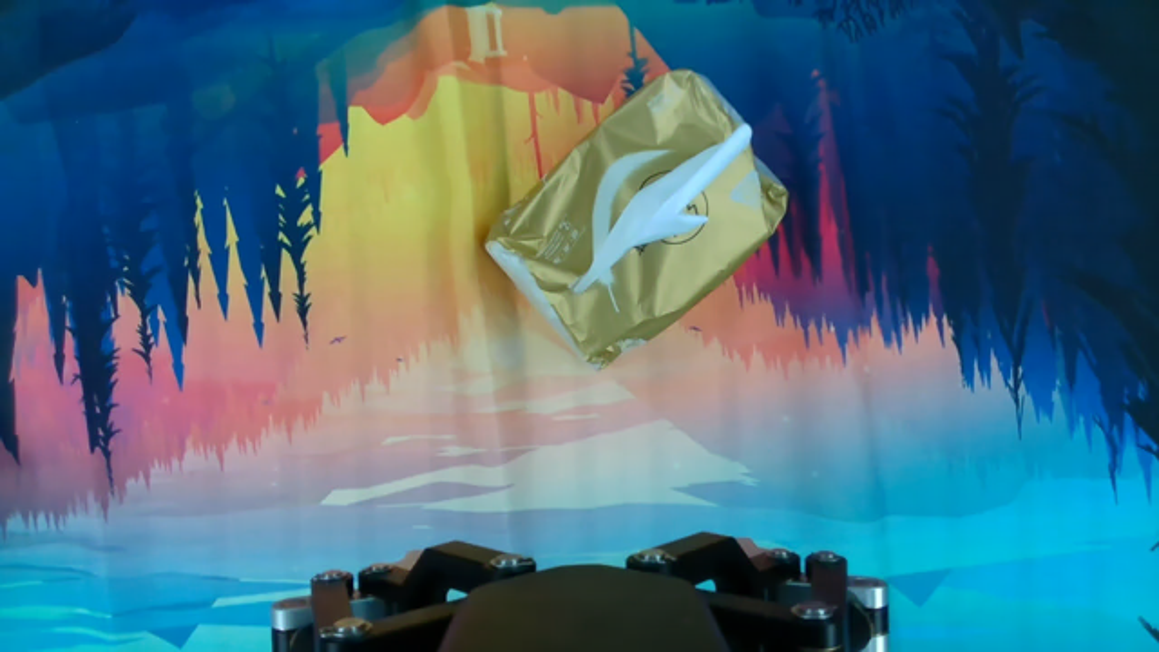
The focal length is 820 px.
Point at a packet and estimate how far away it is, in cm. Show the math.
Pixel: (654, 209)
Endpoints: (540, 310), (747, 126)
Apparent size = sqrt((747 - 540)^2 + (310 - 126)^2) = 277 px
Actual size: about 12.8 cm
Depth = focal length * actual size / apparent size = 820 * 12.8 / 277 = 37.9 cm
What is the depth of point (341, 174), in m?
0.43
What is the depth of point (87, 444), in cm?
43.5
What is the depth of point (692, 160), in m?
0.38
